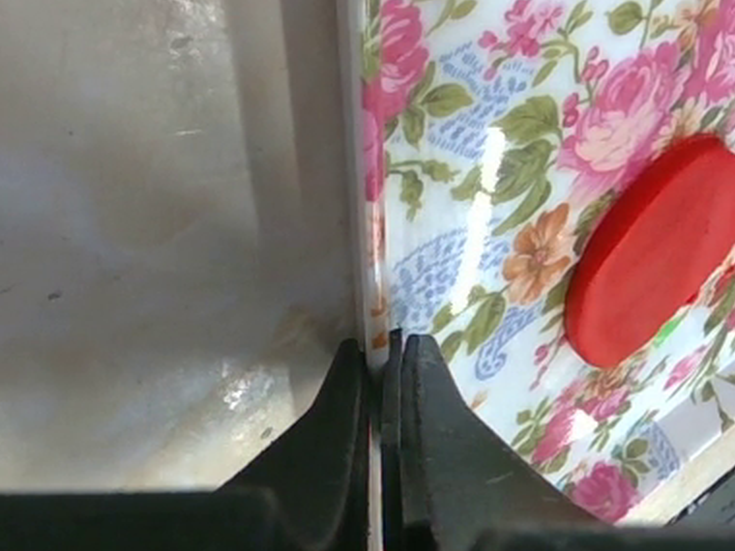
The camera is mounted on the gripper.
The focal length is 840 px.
quick check: the point at (291, 333) or the point at (70, 111) closer to cam?
Looks like the point at (70, 111).
What is the depth value of the point at (53, 128)?
0.091 meters from the camera.
From the camera, how far is the point at (689, 122)?
0.173 meters.
Checking: how far is the point at (430, 64) from my camera right now?
The camera is 0.117 meters from the point at (430, 64).
How far away from the viewer does the point at (411, 318) sit?
That's 0.151 meters.
camera to the point at (728, 66) distance pls
About 0.169 meters from the camera.
how far is it the point at (430, 64) to the point at (689, 122)
That's roughly 0.081 meters.
